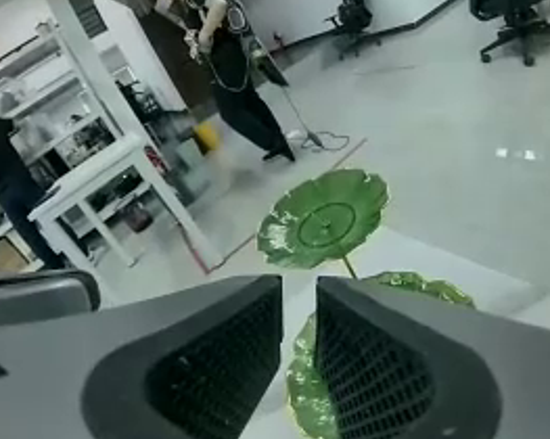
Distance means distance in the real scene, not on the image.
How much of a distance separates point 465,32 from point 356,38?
182.1cm

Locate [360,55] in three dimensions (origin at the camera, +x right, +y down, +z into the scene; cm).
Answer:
(111.4, -208.3, 359.9)

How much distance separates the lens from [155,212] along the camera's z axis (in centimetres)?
278.6

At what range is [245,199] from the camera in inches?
83.82

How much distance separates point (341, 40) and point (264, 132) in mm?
2976

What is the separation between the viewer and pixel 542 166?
39.39 inches

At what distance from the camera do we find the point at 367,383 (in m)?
0.096

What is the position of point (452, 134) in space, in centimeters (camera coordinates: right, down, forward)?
(93.2, -40.3, 146.6)

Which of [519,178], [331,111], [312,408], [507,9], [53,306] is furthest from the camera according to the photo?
[331,111]

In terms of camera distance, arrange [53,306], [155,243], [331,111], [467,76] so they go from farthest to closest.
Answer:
[331,111]
[155,243]
[467,76]
[53,306]

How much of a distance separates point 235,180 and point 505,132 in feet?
6.079

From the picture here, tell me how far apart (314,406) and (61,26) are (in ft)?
12.189

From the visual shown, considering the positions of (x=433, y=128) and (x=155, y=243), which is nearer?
(x=433, y=128)

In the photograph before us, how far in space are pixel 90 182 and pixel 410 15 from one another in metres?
4.075

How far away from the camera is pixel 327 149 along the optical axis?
2.073 metres

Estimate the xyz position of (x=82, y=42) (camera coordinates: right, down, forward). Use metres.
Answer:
(-2.024, -1.660, 2.633)

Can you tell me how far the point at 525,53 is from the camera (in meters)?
1.443

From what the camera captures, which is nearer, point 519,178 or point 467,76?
point 519,178

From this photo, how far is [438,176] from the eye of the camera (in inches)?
51.91

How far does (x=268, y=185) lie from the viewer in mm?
2111

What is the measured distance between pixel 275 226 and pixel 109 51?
9088mm

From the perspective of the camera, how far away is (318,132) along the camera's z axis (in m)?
2.360

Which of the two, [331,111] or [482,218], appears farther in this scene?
[331,111]
